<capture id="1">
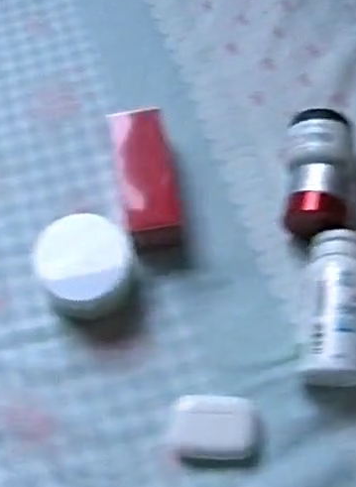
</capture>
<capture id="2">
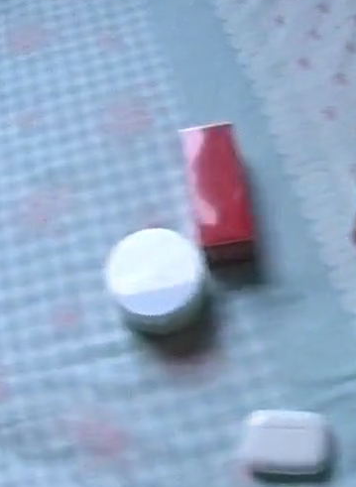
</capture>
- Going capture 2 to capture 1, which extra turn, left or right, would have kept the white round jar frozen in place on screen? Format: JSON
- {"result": "left"}
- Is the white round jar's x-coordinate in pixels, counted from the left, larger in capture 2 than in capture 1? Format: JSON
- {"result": "yes"}
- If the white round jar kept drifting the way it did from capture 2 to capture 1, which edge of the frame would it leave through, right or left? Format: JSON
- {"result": "left"}
